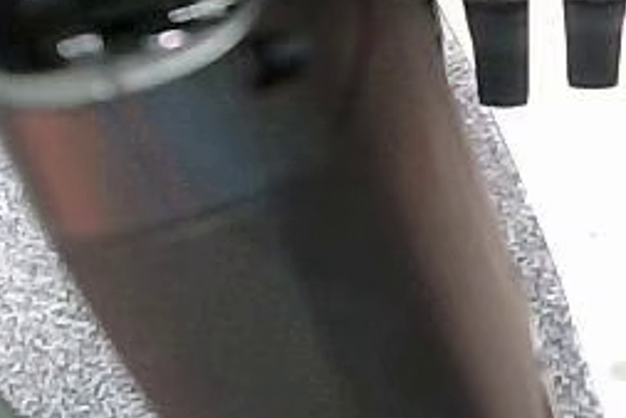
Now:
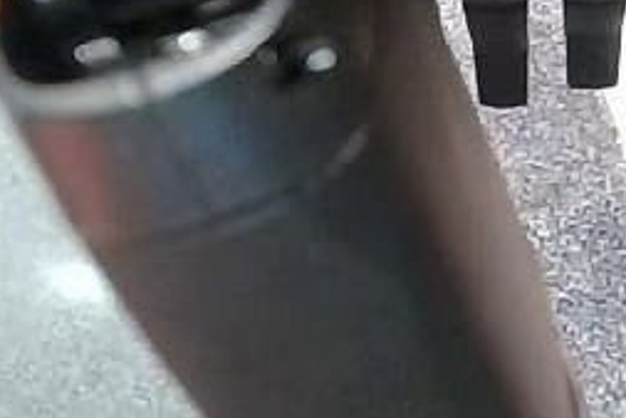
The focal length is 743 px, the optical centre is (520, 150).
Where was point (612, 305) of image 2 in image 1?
hidden
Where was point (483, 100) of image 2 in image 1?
on the gripper
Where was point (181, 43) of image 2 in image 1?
moved
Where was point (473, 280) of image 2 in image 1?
on the gripper
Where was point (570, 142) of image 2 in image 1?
hidden
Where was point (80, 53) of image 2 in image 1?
on the gripper
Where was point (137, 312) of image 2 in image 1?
on the gripper
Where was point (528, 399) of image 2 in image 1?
on the gripper
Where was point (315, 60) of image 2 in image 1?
moved
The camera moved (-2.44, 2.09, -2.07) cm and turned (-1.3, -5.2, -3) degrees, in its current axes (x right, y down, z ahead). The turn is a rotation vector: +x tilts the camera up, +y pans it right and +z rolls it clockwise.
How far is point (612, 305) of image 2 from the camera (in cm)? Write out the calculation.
Match in image 1: hidden, so can't triangulate
Estimated depth ≈ 51.6 cm
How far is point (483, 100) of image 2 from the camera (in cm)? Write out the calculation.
Match in image 1: it moves with the camera, so can't triangulate
Estimated depth ≈ 13.7 cm
